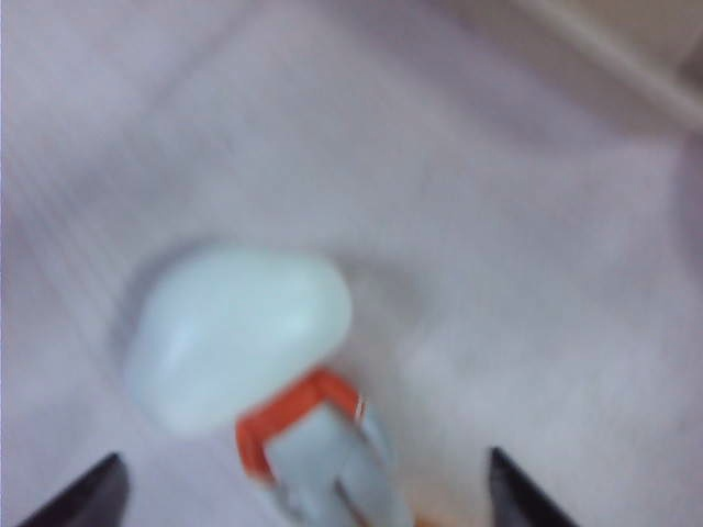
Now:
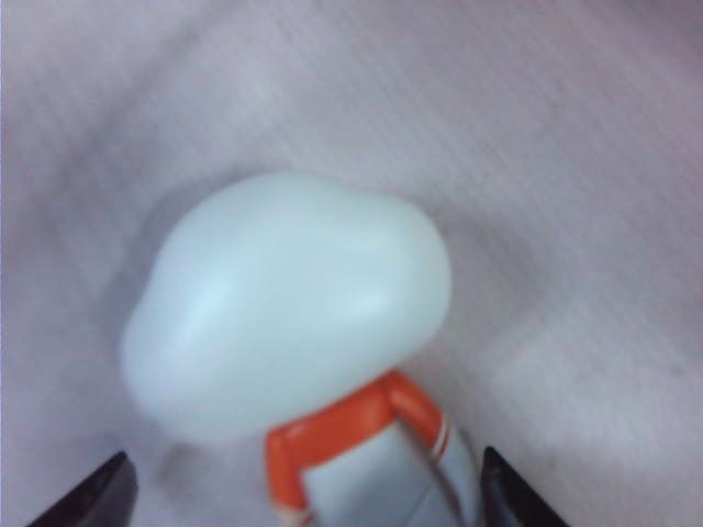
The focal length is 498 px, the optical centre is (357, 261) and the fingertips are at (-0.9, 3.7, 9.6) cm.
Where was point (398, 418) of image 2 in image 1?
[325, 399]
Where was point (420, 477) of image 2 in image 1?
[344, 437]
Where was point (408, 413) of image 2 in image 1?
[332, 395]
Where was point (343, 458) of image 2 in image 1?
[289, 430]
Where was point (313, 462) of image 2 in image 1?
[270, 434]
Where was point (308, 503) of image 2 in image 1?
[268, 465]
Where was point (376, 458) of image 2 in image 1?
[312, 428]
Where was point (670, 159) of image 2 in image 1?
[508, 212]
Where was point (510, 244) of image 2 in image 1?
[400, 276]
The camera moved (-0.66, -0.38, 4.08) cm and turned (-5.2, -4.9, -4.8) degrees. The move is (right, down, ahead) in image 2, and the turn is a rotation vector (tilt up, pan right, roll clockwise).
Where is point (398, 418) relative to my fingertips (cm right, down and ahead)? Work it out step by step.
Match in image 1: (325, 399)
Lens distortion: small
With the camera's turn undone = (325, 399) rotated by (5.2, 4.9, 4.8) degrees = (359, 350)
Shift in y = 350 - 418 = -68 px
Pixels from centre = 350 - 261 = 89 px
Depth = (focal length * move down - pixels from centre * move ahead) / shift = (498 * (-0.38) - 89 * 4.08) / (-68) = (-189.24 - 363.12) / (-68) = -552.36 / (-68) = 8.1 cm
Right of the camera = (x - centre x) * depth / focal length = (398 - 357) * 8.1 / 498 = 0.7 cm
Down from the camera = (y - centre y) * depth / focal length = (418 - 261) * 8.1 / 498 = 2.6 cm
From the fingertips = (right, down, depth) - fingertips = (0.7, 2.6, 8.1) - (-0.9, 3.7, 9.6) = (1.6, -1.1, -1.5) cm
Between the fingers? maybe
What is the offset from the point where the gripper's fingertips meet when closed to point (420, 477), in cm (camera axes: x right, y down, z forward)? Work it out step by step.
Match in image 1: (344, 437)
Lens distortion: small
With the camera's turn undone = (344, 437) rotated by (5.2, 4.9, 4.8) degrees = (374, 388)
Shift in y = 388 - 477 = -89 px
Pixels from centre = 388 - 261 = 127 px
Depth = (focal length * move down - pixels from centre * move ahead) / shift = (498 * (-0.38) - 127 * 4.08) / (-89) = (-189.24 - 518.16) / (-89) = -707.4 / (-89) = 7.9 cm
Right of the camera = (x - centre x) * depth / focal length = (420 - 357) * 7.9 / 498 = 1.0 cm
Down from the camera = (y - centre y) * depth / focal length = (477 - 261) * 7.9 / 498 = 3.4 cm
From the fingertips = (right, down, depth) - fingertips = (1.0, 3.4, 7.9) - (-0.9, 3.7, 9.6) = (1.9, -0.3, -1.7) cm
Between the fingers? maybe
